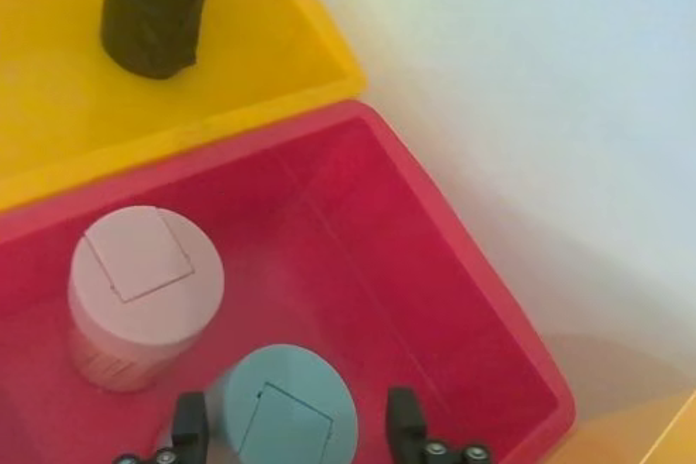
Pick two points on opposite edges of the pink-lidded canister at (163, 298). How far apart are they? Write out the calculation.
Physical size ≈ 4.8 cm
Opposite edges: (69, 298), (220, 298)
Apparent size = 220 - 69 = 151 px
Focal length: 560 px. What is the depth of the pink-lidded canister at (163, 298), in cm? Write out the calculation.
Distance = focal length · physical size / apparent size = 560 · 4.8 / 151 = 17.8 cm
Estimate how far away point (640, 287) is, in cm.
25.9
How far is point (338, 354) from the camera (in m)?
0.290
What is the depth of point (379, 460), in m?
0.277
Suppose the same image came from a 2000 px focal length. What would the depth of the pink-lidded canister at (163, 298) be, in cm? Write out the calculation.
Distance = focal length · physical size / apparent size = 2000 · 4.8 / 151 = 63.6 cm
